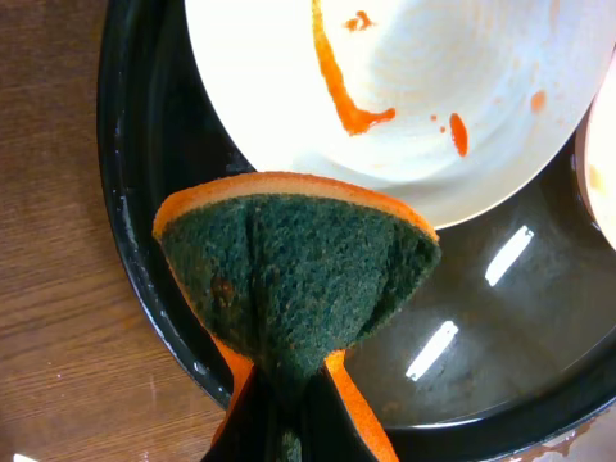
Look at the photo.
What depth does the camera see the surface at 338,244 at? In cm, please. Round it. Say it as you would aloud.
eight centimetres
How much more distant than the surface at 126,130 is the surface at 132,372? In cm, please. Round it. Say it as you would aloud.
five centimetres
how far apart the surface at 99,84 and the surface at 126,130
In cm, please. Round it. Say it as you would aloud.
two centimetres
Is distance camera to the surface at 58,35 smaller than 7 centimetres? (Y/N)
N
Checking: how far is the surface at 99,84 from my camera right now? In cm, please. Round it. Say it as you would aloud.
fifteen centimetres
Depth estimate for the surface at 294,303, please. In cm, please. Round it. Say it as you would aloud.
seven centimetres
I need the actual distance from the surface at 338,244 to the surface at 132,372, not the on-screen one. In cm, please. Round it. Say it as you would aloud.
seventeen centimetres
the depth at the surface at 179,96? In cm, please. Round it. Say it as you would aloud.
seventeen centimetres
